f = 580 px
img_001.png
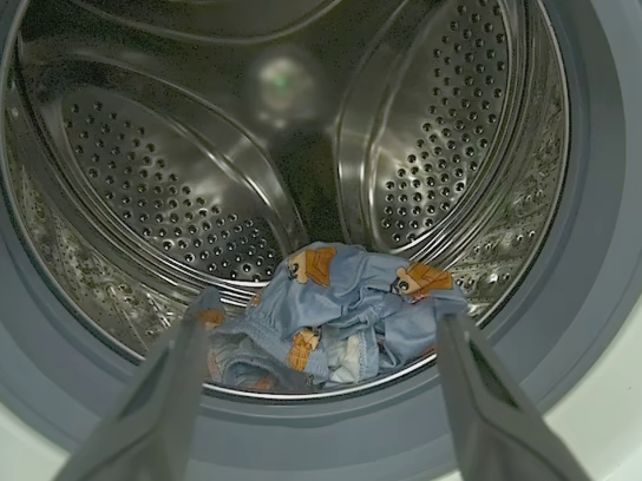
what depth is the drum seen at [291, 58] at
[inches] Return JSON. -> {"answer_in": 20.0}
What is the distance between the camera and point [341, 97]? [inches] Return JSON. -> {"answer_in": 21.2}
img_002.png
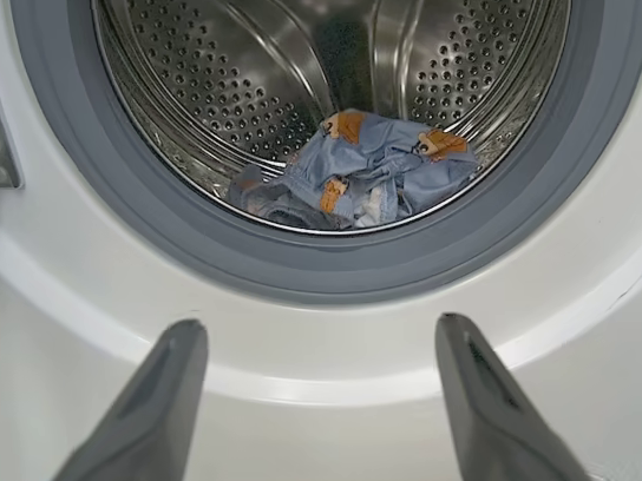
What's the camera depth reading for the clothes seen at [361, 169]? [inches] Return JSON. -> {"answer_in": 18.8}
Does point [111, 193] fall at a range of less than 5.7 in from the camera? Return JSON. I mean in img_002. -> {"answer": false}
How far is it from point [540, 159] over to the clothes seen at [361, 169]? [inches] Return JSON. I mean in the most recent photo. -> {"answer_in": 6.4}
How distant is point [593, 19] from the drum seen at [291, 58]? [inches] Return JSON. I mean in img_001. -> {"answer_in": 12.9}
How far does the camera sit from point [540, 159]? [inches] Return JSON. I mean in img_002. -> {"answer_in": 13.6}
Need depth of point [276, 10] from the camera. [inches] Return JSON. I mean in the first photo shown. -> {"answer_in": 19.0}
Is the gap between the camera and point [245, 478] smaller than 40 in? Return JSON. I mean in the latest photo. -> {"answer": true}
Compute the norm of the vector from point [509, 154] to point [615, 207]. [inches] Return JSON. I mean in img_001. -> {"answer_in": 14.1}
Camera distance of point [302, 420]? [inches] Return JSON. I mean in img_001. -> {"answer_in": 13.1}
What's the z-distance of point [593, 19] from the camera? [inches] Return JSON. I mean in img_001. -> {"answer_in": 8.6}
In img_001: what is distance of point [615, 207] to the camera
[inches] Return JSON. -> {"answer_in": 10.1}
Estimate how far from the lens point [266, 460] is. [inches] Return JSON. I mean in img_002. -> {"answer_in": 17.8}
